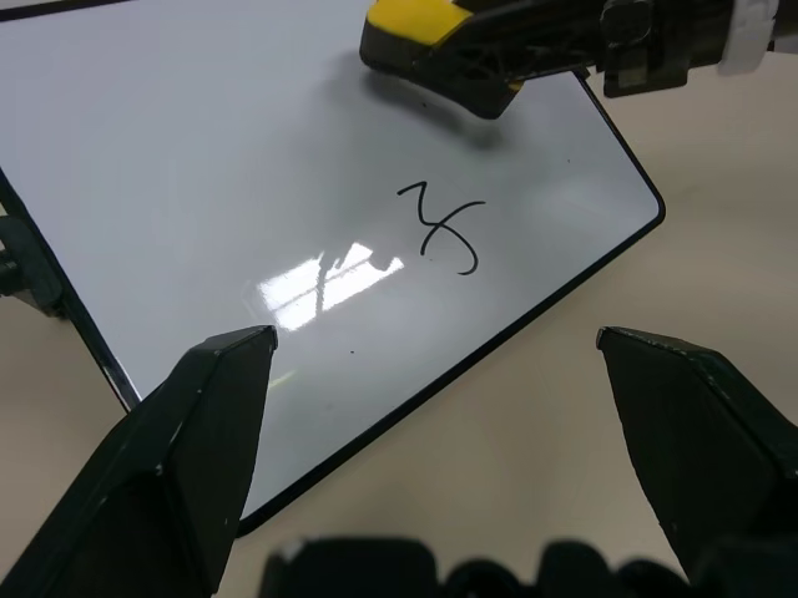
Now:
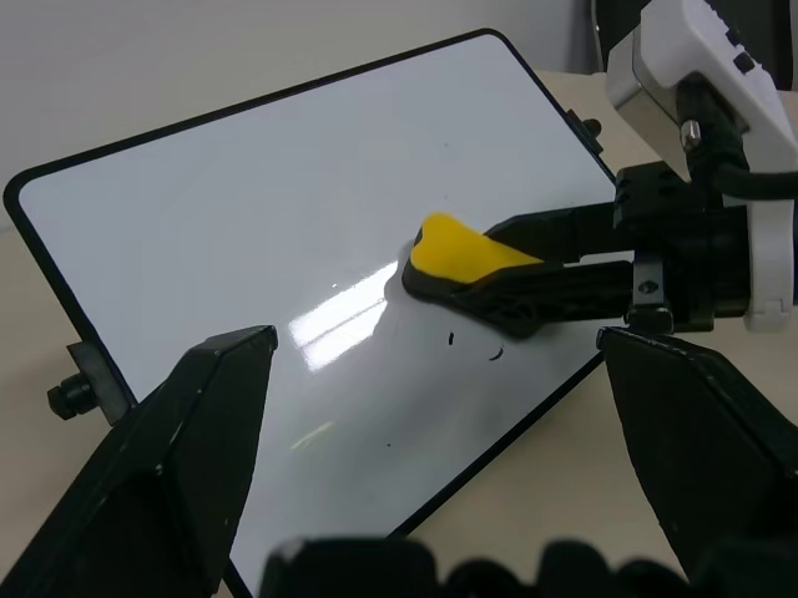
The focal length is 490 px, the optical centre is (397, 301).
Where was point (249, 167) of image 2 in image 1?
[211, 49]
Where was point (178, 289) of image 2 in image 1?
[125, 171]
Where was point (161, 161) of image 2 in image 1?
[108, 30]
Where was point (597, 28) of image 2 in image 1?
out of view
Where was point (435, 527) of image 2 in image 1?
[399, 439]
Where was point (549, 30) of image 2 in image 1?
out of view
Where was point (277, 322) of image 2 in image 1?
[235, 215]
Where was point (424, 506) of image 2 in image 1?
[388, 416]
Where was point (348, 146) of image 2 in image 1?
[322, 40]
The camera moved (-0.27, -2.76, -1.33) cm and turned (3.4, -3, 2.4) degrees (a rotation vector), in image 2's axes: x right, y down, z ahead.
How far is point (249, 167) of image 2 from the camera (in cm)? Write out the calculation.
Same point in image 1: (211, 49)
Lens distortion: small
Without the rotation = (211, 49) rotated by (-3.4, 3, -2.4) degrees = (235, 96)
Shift in y = 96 - 167 = -71 px
Pixels from centre = 96 - 301 = -205 px
Depth = (focal length × move down - pixels from centre × move ahead) / shift = (490 × (-2.76) - (-205) × (-1.33)) / (-71) = (-1352.4 - 272.65) / (-71) = -1625.05 / (-71) = 22.9 cm
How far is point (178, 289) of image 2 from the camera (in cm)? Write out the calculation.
Same point in image 1: (125, 171)
Lens distortion: small
Without the rotation = (125, 171) rotated by (-3.4, 3, -2.4) degrees = (157, 215)
Shift in y = 215 - 289 = -74 px
Pixels from centre = 215 - 301 = -86 px
Depth = (focal length × move down - pixels from centre × move ahead) / shift = (490 × (-2.76) - (-86) × (-1.33)) / (-74) = (-1352.4 - 114.38) / (-74) = -1466.78 / (-74) = 19.8 cm
